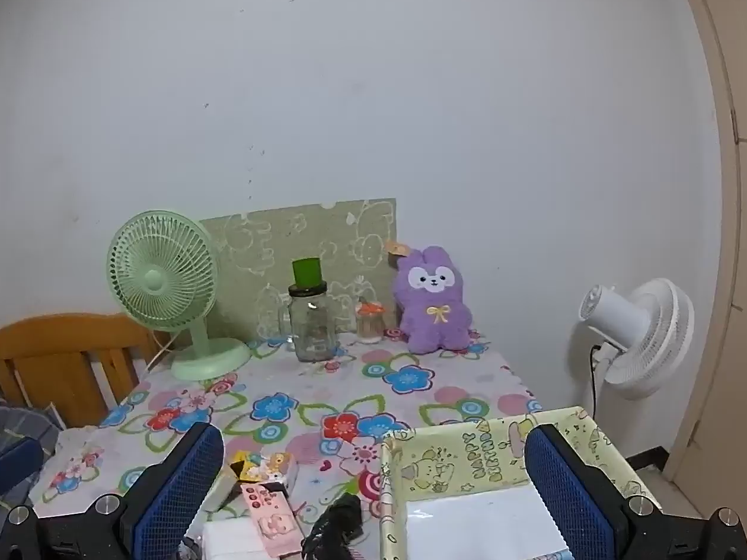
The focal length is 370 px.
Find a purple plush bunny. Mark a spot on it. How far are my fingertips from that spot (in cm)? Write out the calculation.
Where the fingertips would meet: at (376, 423), depth ≈ 12.9 cm
Purple plush bunny: at (436, 319), depth ≈ 65.2 cm
Ahead = object depth - fingertip depth = 65.2 - 12.9 = 52.3 cm
Right of the fingertips ≈ 11.3 cm
Down from the fingertips ≈ -4.3 cm
Straight-line distance = √(ahead² + right² + down²) = √(52.3² + 11.3² + (-4.3)²) = 53.7 cm
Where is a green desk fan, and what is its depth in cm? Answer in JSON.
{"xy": [163, 260], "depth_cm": 50.5}
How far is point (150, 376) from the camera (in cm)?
64.2
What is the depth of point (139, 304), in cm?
52.8
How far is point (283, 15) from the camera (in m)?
0.55
